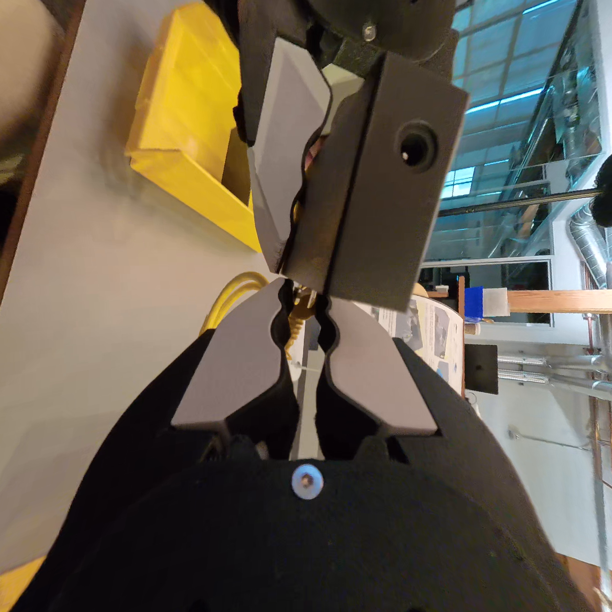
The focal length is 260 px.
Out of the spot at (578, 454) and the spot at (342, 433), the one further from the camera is the spot at (578, 454).
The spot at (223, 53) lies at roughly 35 cm from the camera.
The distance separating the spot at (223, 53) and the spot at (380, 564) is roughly 51 cm.
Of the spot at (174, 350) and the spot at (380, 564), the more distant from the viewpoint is the spot at (174, 350).
